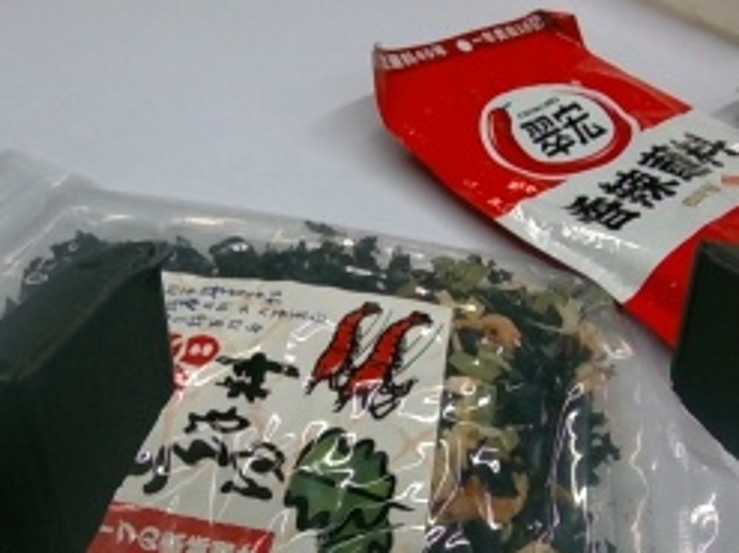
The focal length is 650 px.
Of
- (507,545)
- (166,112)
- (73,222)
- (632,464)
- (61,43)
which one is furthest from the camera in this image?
(61,43)

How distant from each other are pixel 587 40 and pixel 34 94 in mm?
300

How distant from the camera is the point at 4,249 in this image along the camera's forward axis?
23.0 cm

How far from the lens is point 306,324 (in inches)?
7.71

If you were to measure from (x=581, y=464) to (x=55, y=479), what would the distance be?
139 mm

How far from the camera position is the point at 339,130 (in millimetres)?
306

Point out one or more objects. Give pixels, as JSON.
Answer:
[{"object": "clear seaweed bag", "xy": [348, 443]}]

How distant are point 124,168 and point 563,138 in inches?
7.68

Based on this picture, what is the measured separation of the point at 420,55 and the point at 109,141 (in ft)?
0.484

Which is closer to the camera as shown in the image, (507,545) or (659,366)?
(507,545)

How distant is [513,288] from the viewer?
0.720 feet

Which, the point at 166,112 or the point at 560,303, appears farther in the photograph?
the point at 166,112

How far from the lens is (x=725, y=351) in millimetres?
90

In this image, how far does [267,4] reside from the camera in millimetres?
396

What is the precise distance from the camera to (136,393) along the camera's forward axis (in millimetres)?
88

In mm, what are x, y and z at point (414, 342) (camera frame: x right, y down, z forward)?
(13, 20, 191)

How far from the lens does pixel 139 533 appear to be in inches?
5.91

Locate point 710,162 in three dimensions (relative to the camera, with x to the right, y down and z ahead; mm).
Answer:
(153, -51, 289)
